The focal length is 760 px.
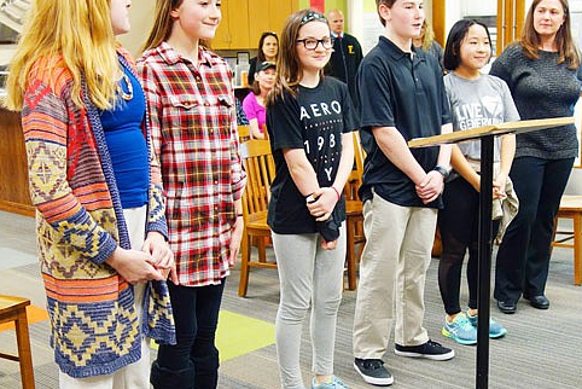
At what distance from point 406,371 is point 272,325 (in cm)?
82

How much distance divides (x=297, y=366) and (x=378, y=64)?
109cm

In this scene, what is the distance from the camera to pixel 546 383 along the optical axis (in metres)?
2.85

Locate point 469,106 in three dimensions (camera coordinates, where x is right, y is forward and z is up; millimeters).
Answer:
(734, 3094, 361)

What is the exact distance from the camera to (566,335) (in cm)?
333

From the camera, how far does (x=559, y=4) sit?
3.38 metres

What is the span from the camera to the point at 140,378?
1.90 metres

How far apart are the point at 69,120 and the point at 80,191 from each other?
156mm

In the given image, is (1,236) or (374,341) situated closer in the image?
(374,341)

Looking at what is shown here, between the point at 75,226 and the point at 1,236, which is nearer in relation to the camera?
the point at 75,226

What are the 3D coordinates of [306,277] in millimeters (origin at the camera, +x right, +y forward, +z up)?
(50, 2499, -271)

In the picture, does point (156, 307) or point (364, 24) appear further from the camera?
point (364, 24)

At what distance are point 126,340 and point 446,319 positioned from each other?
193 cm

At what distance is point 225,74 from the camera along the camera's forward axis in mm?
2121

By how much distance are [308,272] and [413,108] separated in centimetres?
72

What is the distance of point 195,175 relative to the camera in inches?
80.1

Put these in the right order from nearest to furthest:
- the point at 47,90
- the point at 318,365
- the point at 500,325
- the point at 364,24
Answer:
the point at 47,90 → the point at 318,365 → the point at 500,325 → the point at 364,24

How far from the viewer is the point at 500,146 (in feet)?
11.2

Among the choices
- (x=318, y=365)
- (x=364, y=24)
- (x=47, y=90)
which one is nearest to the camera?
(x=47, y=90)

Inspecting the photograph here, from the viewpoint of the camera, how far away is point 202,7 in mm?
2022

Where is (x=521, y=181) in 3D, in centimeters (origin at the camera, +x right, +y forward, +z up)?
(107, 350, 6)

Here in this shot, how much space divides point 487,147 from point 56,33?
1099 mm

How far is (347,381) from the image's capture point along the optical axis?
2.92 metres
